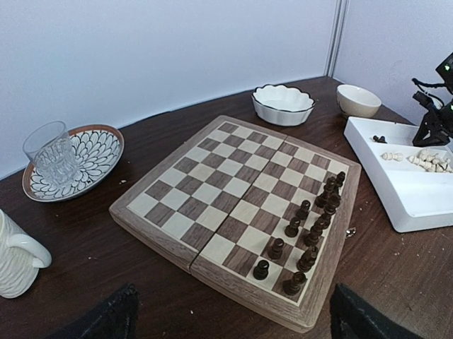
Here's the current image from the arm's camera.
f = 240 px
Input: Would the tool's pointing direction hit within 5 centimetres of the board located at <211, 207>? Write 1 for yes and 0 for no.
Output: 0
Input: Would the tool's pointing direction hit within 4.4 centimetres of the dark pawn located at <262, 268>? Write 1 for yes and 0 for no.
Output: 0
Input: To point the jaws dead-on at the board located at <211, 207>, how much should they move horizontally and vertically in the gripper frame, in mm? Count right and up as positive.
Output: -31, -72
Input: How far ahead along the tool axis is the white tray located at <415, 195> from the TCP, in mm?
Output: 241
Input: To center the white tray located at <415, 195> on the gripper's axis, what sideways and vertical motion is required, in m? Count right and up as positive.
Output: +0.330, -0.088
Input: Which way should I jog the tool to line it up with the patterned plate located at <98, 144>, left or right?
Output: left
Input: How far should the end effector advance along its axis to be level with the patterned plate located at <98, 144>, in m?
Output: 0.337
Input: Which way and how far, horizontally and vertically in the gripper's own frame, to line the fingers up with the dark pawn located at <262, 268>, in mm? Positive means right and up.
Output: +27, -89
